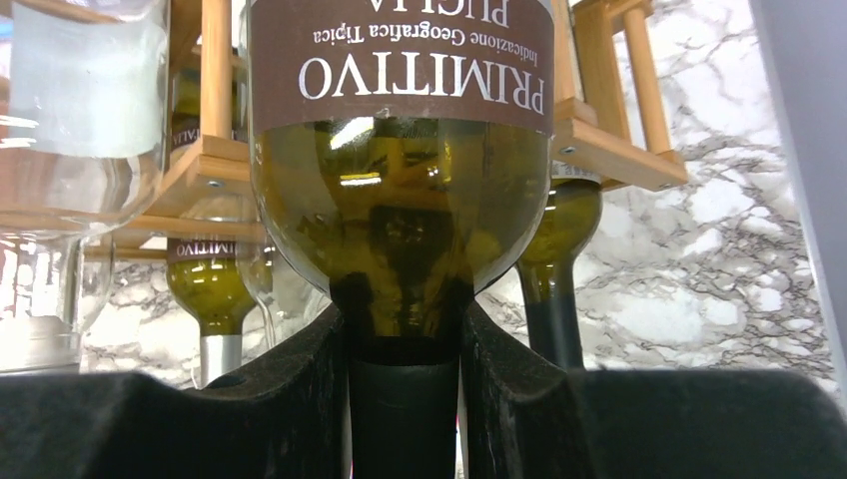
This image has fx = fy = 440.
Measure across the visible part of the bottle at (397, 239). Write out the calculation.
Physical size ≈ 6.5 cm
Edge pixels: (274, 239), (528, 239)
Size in the image = 528 - 274 = 254 px
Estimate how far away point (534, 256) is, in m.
0.239
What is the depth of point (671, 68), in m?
0.427
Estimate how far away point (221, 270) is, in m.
0.305
